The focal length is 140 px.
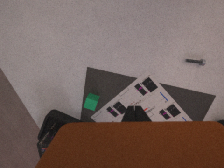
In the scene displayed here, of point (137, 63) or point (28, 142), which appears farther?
point (28, 142)

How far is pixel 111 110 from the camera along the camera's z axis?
0.400 meters

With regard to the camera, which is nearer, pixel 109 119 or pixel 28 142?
pixel 109 119

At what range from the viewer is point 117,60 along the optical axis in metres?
0.344

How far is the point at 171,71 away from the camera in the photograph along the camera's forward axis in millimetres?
340

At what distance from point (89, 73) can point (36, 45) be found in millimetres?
140

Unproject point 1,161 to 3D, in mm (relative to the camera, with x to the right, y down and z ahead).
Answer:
(-368, 259, 508)

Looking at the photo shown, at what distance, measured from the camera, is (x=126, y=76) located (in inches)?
14.03

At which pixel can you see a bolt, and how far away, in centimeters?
(200,62), 31.4 centimeters

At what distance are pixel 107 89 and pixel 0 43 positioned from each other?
277 millimetres

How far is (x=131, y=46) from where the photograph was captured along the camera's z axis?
32.9cm

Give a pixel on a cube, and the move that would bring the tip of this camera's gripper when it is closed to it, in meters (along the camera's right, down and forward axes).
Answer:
(91, 101), offset (-0.073, 0.018, 0.214)

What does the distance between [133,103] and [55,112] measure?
0.704 feet

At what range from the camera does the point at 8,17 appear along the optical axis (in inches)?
13.17

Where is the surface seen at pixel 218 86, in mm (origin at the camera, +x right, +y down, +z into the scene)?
(270, 6, 342)

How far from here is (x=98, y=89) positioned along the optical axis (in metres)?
0.379

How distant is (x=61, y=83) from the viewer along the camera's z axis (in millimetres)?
384

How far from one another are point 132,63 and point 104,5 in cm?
14.0
